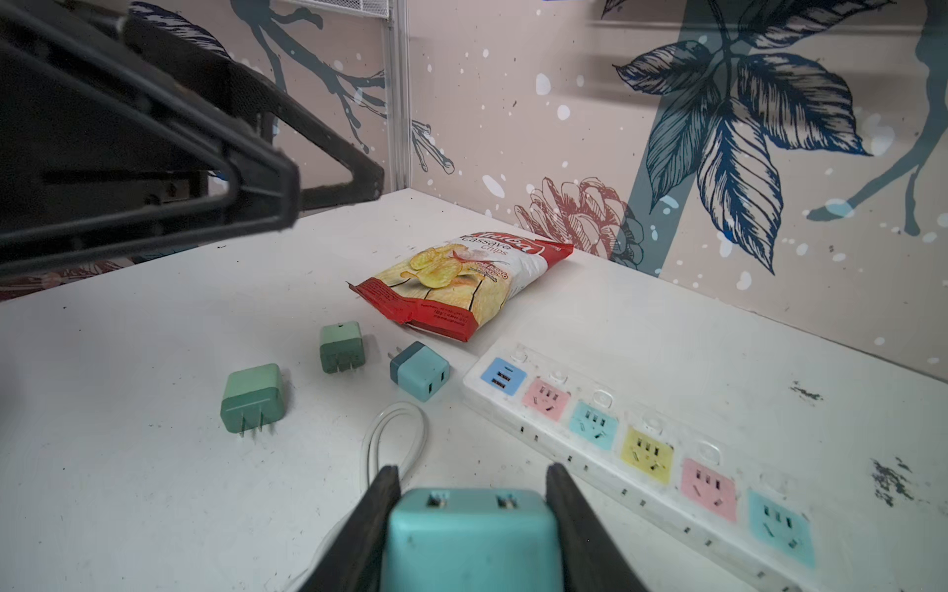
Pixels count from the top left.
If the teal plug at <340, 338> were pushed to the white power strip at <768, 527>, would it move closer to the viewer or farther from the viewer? closer
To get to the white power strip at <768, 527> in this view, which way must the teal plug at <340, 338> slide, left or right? right
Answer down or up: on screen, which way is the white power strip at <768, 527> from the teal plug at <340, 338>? down
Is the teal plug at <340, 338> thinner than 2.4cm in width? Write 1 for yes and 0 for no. 0
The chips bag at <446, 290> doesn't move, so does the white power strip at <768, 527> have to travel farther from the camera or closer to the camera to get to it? farther
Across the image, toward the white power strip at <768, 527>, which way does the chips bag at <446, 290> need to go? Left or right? right
